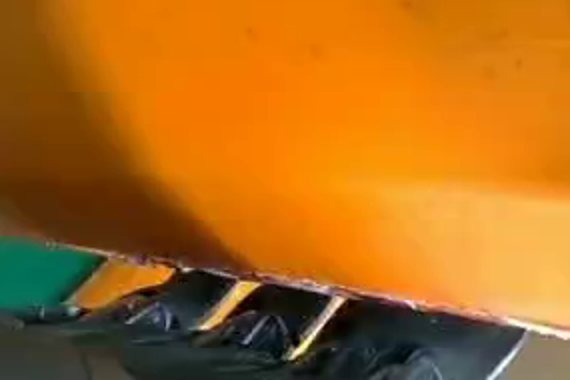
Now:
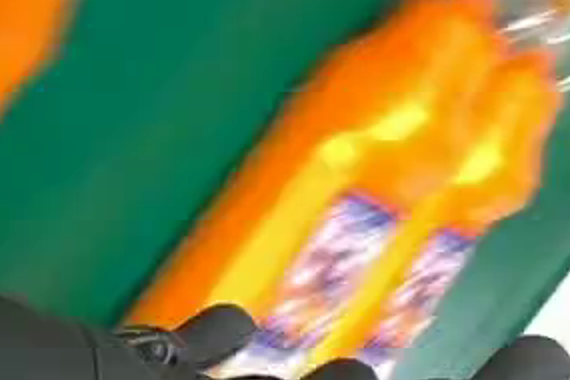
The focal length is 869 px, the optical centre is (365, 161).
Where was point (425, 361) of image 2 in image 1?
out of view
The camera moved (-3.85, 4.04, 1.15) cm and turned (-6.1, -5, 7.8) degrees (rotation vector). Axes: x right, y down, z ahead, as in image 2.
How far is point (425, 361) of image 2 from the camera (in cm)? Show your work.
Same point in image 1: out of view, so can't triangulate
Depth ≈ 69.4 cm
